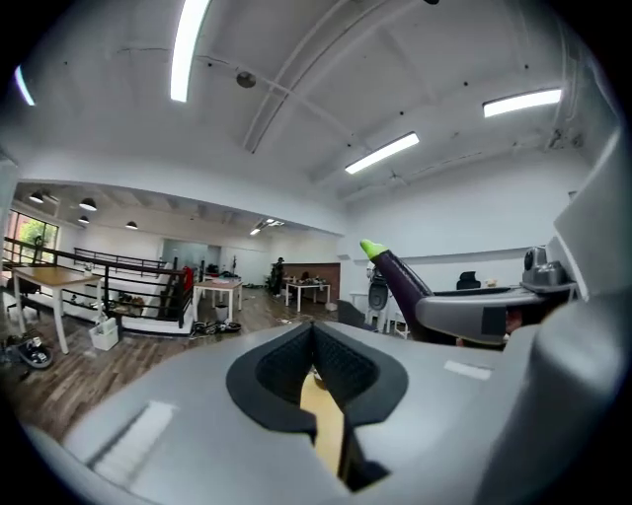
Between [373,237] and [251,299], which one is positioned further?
[251,299]

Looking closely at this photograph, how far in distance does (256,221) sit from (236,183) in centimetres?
339.5

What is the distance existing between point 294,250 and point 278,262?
0.84 m

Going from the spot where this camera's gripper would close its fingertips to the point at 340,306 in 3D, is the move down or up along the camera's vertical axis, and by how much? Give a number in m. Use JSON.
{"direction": "down", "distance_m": 0.684}

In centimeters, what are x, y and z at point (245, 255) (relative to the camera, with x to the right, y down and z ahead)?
(-276.6, 19.5, 582.5)

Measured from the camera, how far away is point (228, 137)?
7.628 feet

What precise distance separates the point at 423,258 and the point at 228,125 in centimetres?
459.0

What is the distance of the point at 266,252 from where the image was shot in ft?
20.69

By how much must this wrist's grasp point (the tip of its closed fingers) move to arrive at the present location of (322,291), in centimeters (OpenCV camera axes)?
(31.6, 131.8, 485.3)

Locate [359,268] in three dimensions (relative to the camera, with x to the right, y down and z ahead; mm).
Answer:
(1240, 464, 3818)

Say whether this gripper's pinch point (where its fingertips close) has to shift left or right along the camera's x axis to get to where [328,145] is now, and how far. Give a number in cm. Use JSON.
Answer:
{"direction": "right", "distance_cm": 28.6}

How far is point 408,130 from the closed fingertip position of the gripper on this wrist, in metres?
3.02

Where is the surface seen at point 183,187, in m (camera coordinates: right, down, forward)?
(-2.174, -1.067, 1.929)

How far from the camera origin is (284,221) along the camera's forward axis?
10.260ft

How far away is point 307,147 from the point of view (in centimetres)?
259.5

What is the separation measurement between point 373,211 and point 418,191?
1.15 m

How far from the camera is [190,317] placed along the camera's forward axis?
2197 millimetres

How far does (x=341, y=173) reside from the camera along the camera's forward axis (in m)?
3.16

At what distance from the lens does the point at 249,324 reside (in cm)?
265.0

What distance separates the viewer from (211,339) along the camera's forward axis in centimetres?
177.6

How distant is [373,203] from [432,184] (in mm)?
1433

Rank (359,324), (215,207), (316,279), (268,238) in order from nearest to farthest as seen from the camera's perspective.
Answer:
(359,324), (215,207), (316,279), (268,238)

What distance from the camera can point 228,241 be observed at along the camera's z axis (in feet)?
17.96

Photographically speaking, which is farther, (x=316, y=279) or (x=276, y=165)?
(x=316, y=279)

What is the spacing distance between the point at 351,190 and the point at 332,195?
0.52 meters

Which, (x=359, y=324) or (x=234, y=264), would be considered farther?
(x=234, y=264)

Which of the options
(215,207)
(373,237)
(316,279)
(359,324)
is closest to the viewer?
(359,324)
